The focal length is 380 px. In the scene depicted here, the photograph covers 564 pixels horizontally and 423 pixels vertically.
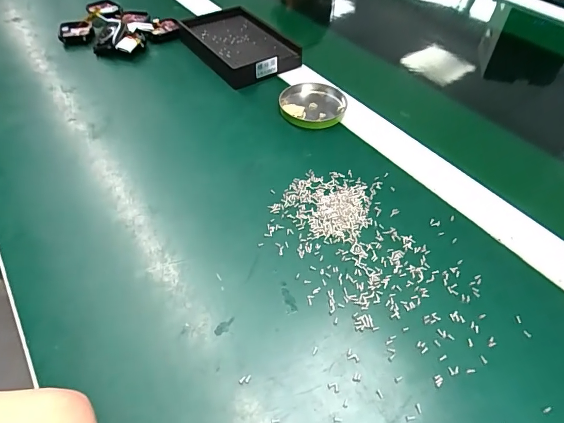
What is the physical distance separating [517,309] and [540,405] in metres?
0.057

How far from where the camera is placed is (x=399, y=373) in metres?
0.214

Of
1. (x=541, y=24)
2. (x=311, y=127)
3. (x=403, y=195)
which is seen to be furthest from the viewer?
(x=541, y=24)

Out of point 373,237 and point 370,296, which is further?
point 373,237

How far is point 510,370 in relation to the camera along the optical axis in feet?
0.706

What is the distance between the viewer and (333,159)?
0.327 m

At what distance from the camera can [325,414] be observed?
19.9 cm

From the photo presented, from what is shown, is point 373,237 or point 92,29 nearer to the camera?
point 373,237

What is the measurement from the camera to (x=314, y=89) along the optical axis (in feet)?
1.287

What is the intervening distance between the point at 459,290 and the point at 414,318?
0.040 meters

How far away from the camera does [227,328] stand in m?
0.228

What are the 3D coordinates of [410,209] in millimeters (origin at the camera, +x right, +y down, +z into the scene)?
(100, -2, 294)

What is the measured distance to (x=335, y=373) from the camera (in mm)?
212

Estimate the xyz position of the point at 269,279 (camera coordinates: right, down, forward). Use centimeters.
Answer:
(-0.8, 4.5, 25.1)

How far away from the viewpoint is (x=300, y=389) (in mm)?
207

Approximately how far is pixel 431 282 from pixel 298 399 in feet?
0.383

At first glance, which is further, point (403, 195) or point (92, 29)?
point (92, 29)

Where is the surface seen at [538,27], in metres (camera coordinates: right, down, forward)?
(0.429, -0.308, 0.627)

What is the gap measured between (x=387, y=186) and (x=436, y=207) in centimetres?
4.1

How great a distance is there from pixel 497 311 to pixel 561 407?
5.7 centimetres

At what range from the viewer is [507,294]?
0.247 m

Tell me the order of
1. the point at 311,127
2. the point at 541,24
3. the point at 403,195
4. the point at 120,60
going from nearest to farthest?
the point at 403,195
the point at 311,127
the point at 120,60
the point at 541,24

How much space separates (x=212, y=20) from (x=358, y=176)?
0.979 ft
